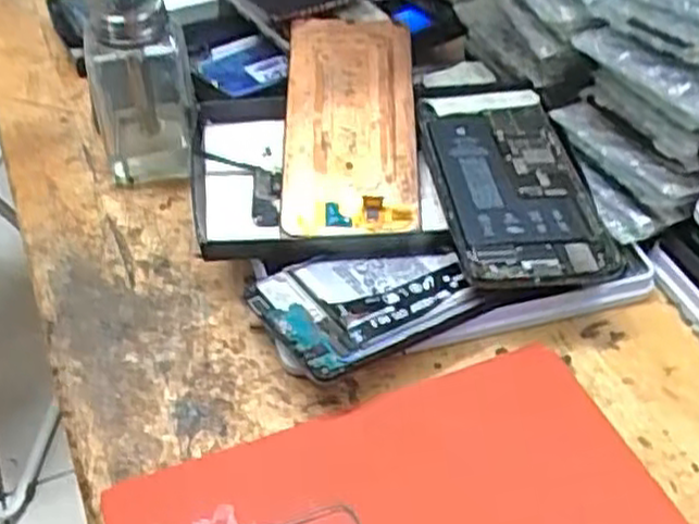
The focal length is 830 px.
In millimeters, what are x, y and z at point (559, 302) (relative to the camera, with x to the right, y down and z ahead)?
(97, 19, 388)

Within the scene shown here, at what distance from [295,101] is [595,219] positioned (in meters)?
0.166

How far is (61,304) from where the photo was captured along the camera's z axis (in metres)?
0.394

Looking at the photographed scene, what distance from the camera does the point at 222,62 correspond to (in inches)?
19.36

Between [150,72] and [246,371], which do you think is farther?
[150,72]

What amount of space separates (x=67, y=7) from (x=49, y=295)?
0.190 m

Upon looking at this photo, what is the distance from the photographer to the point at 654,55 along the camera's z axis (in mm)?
357

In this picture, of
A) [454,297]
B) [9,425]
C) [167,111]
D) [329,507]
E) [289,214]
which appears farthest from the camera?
[9,425]

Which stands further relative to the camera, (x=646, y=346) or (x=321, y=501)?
(x=646, y=346)

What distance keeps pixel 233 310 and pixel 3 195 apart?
2.959 feet

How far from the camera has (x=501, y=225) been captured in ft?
1.251

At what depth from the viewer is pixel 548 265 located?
36.4 cm

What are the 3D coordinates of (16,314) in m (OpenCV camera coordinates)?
(-0.529, 0.084, 1.289)

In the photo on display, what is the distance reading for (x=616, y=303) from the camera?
394mm

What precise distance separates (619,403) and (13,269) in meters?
1.188

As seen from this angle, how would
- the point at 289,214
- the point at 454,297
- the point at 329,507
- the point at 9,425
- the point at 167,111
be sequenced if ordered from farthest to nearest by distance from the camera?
1. the point at 9,425
2. the point at 167,111
3. the point at 289,214
4. the point at 454,297
5. the point at 329,507

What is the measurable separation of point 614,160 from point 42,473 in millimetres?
965

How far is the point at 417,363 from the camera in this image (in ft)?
1.237

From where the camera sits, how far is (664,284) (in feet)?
1.319

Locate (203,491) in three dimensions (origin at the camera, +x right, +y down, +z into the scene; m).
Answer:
(-0.058, 0.092, 0.326)

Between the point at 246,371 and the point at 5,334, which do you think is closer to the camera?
the point at 246,371

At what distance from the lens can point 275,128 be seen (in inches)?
17.94

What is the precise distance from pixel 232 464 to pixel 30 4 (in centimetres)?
35.8
